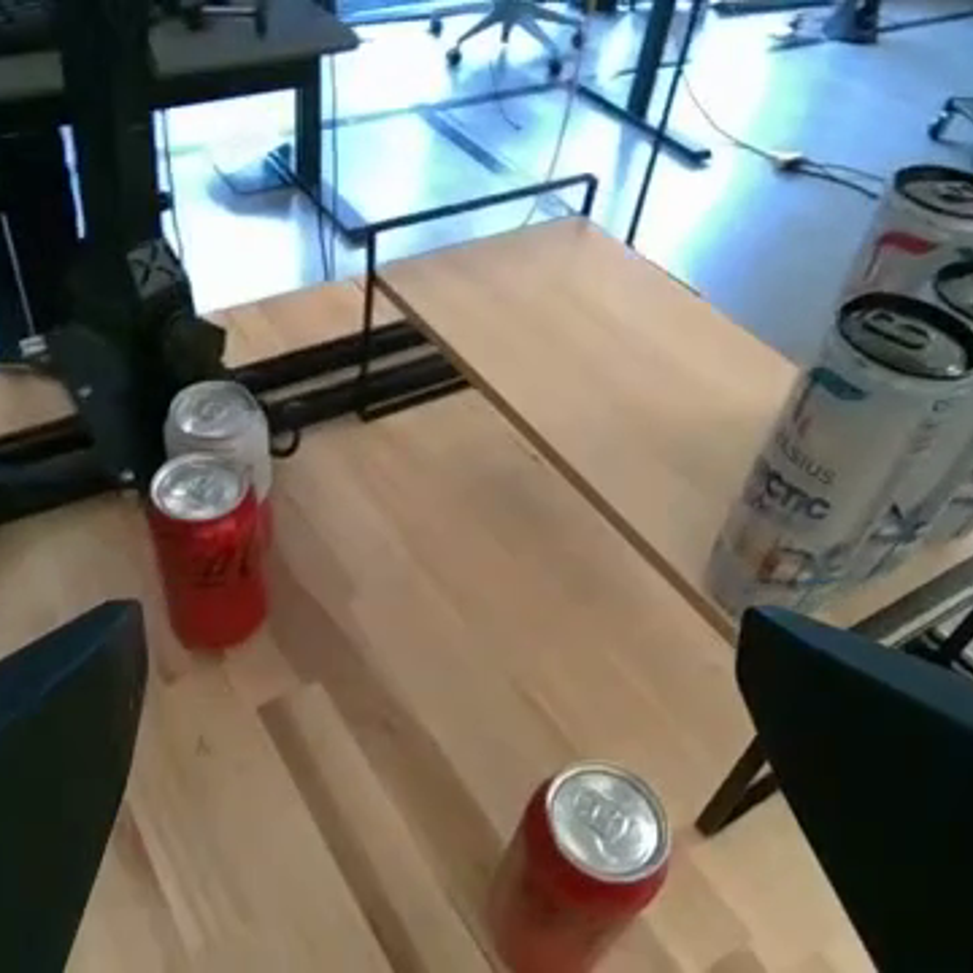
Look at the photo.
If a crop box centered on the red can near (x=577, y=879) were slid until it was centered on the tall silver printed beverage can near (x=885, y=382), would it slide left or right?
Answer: right
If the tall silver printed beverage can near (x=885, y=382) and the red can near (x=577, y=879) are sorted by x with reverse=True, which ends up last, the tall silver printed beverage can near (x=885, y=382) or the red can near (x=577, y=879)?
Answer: the red can
